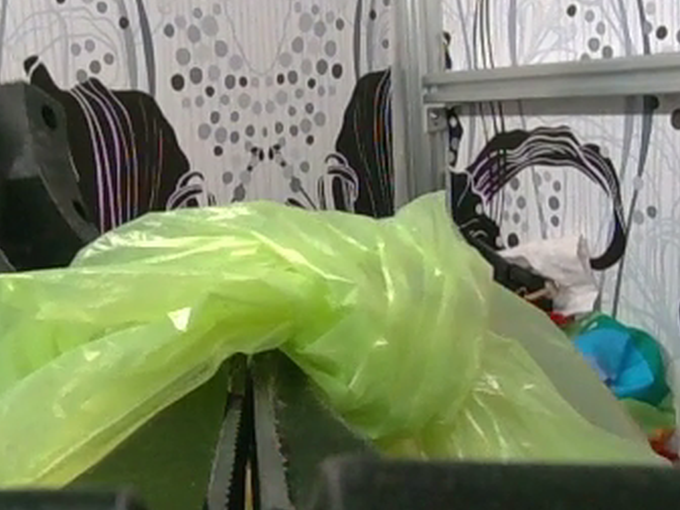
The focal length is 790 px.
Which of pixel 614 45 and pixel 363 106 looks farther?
pixel 363 106

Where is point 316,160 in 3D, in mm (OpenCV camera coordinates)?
(-26, -99, 836)

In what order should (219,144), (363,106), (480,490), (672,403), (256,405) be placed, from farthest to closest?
(363,106)
(219,144)
(672,403)
(256,405)
(480,490)

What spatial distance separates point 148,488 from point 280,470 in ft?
0.046

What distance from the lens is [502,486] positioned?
3.5 centimetres

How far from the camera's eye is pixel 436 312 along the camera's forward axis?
4.73 inches

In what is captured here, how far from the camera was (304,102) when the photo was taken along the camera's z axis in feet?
2.672

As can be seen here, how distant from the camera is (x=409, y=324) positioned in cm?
11.8

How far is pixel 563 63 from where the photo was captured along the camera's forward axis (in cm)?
72.0

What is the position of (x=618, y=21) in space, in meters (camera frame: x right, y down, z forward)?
(0.231, -0.196, 0.688)

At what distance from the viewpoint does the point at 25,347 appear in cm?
11.4

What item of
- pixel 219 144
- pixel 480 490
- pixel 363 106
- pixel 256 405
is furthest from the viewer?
pixel 363 106

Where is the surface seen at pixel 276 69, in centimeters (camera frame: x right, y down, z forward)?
(-6.5, -18.6, 78.8)

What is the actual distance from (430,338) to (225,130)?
2.211ft

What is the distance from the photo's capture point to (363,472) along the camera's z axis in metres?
0.035

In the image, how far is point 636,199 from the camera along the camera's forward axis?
2.320 ft

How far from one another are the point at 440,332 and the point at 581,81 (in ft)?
2.100

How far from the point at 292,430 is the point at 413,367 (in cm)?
2.8

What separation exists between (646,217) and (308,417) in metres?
0.661

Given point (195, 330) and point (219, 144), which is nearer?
point (195, 330)

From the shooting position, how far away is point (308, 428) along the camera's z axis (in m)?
0.096

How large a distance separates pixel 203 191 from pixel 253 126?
0.276ft

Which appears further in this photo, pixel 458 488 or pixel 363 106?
pixel 363 106
